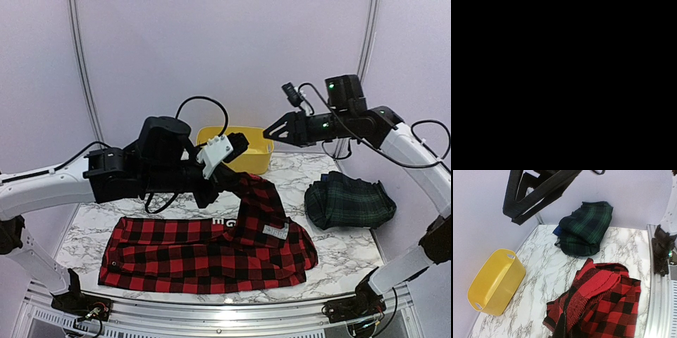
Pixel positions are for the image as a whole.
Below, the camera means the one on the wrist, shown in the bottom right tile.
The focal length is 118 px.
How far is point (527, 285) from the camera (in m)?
0.502
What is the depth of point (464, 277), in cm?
41.8
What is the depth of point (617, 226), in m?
0.607
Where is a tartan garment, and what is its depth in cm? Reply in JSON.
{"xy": [586, 229], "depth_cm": 48.3}
